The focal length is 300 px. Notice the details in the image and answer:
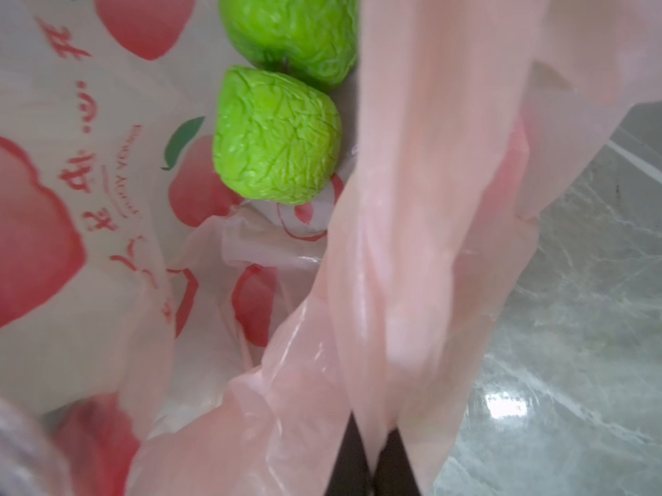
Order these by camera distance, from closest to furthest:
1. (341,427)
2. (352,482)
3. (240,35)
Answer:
(352,482), (341,427), (240,35)

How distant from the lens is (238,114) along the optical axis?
145mm

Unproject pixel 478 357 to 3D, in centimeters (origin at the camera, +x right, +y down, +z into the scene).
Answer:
(8.6, 5.9, 16.8)

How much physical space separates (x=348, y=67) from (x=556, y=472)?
0.234m

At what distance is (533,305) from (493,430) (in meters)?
0.071

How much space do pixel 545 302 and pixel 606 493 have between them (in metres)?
0.099

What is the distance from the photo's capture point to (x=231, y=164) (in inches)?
5.89

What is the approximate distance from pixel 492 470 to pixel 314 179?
7.15 inches

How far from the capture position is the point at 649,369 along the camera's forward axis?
14.1 centimetres

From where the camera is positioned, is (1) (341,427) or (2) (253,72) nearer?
(1) (341,427)

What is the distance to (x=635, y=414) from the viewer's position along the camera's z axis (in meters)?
0.143

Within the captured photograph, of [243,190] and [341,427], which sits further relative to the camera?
[243,190]

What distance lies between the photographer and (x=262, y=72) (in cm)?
14.6

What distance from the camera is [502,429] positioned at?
0.538 ft

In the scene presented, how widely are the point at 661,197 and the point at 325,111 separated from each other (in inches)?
7.10

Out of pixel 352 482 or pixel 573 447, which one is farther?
pixel 573 447

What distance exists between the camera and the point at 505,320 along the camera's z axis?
0.536ft

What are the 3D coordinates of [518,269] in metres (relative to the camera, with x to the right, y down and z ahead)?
(0.107, 0.011, 0.161)

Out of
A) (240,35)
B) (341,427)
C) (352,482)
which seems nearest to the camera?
(352,482)

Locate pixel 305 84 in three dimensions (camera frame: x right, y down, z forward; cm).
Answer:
(-1.2, -7.7, 15.3)

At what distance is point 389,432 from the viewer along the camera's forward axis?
0.076m

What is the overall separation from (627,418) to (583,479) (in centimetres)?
3.9

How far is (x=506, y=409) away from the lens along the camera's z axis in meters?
0.164
